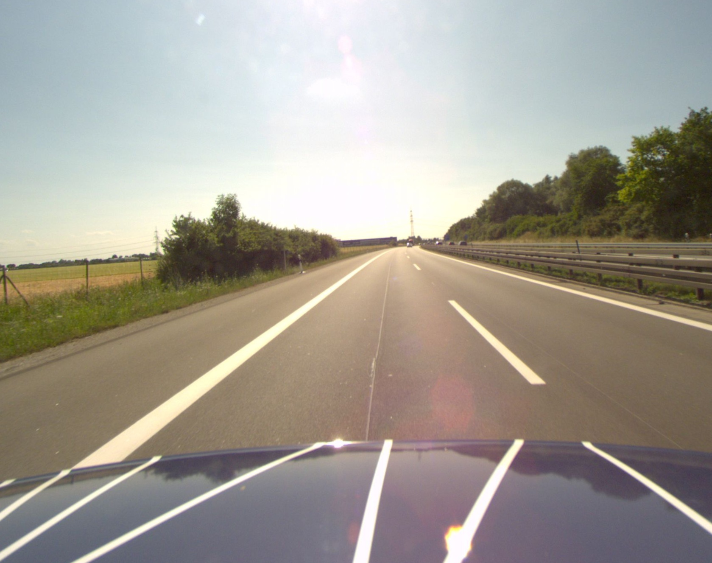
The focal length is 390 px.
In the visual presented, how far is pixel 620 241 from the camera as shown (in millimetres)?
38025

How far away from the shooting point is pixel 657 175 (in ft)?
102

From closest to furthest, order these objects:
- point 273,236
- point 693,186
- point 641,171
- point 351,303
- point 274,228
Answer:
point 351,303
point 273,236
point 274,228
point 693,186
point 641,171

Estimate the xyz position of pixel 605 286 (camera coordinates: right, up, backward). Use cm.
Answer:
(768, -14, -1130)

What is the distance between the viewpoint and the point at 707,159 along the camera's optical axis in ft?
91.0

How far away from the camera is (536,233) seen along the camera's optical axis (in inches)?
2723

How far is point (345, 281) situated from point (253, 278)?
5009 mm

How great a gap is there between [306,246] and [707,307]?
2865 cm

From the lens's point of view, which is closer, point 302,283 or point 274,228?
point 302,283

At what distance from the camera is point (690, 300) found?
8.08 meters

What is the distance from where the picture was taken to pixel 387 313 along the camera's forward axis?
362 inches

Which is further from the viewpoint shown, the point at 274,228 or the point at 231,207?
the point at 274,228

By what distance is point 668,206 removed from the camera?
105ft

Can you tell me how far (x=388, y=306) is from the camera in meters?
10.2

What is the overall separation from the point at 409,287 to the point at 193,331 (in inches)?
316

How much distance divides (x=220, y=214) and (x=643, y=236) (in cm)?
3886

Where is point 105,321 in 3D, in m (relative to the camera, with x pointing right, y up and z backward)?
(-5.82, -0.89, -9.73)

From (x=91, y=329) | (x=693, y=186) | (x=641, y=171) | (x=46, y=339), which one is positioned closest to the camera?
(x=46, y=339)

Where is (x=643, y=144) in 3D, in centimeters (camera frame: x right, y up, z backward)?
(2587, 1225, -3170)

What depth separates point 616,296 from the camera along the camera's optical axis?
1020cm

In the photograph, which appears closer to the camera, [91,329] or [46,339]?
[46,339]

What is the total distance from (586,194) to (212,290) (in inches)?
2121

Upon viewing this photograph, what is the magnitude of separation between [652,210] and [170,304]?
138 feet
